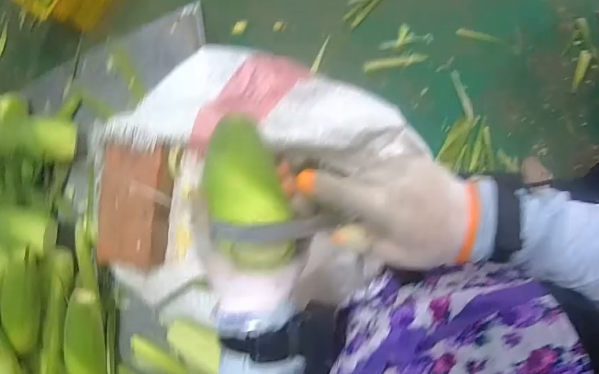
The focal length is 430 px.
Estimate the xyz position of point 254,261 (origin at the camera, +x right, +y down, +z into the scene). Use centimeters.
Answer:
(-4.1, 6.7, 38.0)

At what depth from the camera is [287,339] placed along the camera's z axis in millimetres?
386

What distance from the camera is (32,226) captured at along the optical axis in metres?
0.613

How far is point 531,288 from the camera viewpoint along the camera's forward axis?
268mm

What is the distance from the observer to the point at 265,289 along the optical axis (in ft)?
1.266

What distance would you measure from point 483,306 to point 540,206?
113 millimetres

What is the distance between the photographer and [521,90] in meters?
1.459

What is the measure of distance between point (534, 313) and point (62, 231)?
72.1 cm

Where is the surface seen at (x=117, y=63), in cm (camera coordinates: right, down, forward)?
(-33.9, -23.7, 72.5)

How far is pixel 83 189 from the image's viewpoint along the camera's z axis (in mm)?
706

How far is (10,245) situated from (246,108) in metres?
0.457

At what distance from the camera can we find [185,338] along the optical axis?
591 mm

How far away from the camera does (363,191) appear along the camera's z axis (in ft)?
1.069

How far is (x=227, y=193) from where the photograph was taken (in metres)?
0.368

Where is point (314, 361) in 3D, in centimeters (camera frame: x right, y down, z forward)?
(1.4, 17.3, 40.0)
